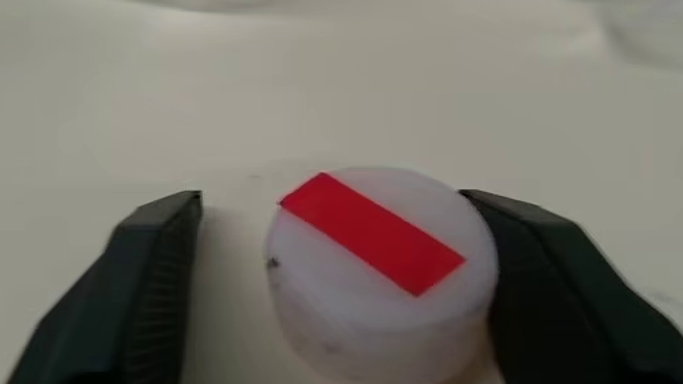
Checking: how far is the red stripe label from my camera right now? In millimetres, please. Roughly is fine. Approximately 82 mm
How much does the red stripe label measure along its longest side? In millimetres, please. Roughly is fine. Approximately 28 mm
